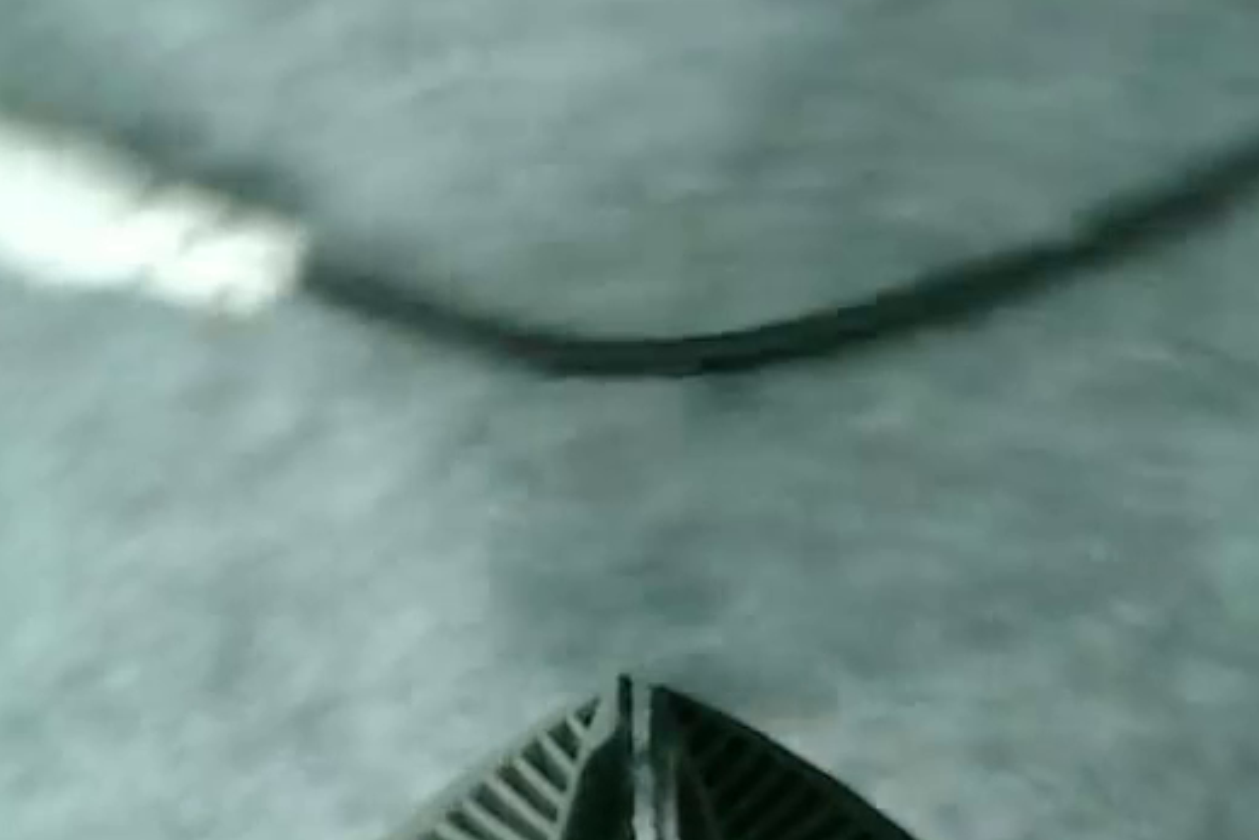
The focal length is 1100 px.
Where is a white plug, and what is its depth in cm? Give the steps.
Location: (78, 216)
Endpoints: (117, 287), (149, 173)
Apparent size = sqrt((149 - 117)^2 + (287 - 173)^2) = 118 px
Actual size: about 1.4 cm
Depth = focal length * actual size / apparent size = 1100 * 1.4 / 118 = 13.1 cm
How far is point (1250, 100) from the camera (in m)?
0.115
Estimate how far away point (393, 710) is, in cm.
14.6
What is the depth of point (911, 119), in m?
0.118
